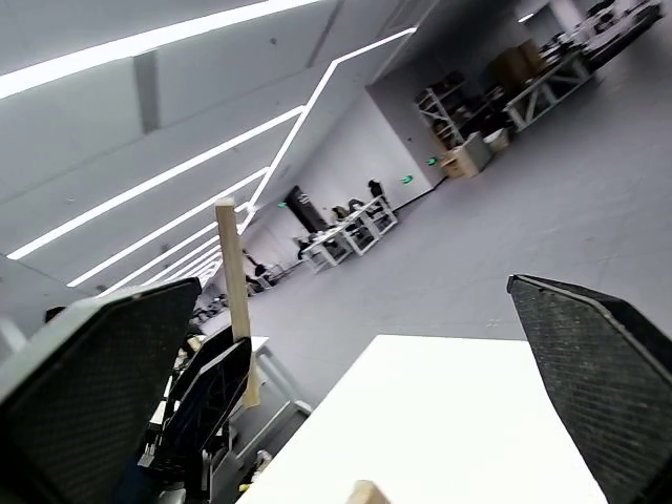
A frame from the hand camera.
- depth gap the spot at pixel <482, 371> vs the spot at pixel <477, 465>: 13.1 cm
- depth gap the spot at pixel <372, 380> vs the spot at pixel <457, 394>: 22.0 cm
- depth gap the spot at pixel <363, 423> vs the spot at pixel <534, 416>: 23.8 cm
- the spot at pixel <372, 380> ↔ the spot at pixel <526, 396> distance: 38.3 cm
